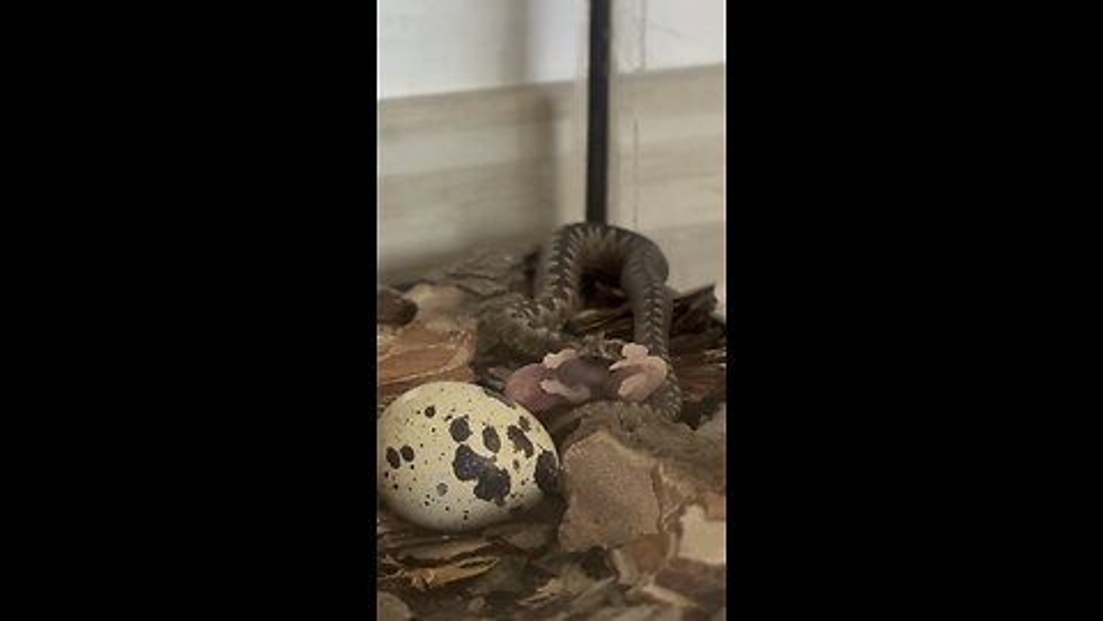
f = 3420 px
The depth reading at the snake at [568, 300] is 0.691 m.
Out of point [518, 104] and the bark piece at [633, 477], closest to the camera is the bark piece at [633, 477].
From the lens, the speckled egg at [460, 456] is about 0.615 m away.
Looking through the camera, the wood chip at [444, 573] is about 0.599 m away.
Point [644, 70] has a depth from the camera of 0.727 m.
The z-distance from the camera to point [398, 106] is 0.641 m.
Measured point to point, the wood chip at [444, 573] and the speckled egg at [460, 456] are 0.026 m apart.
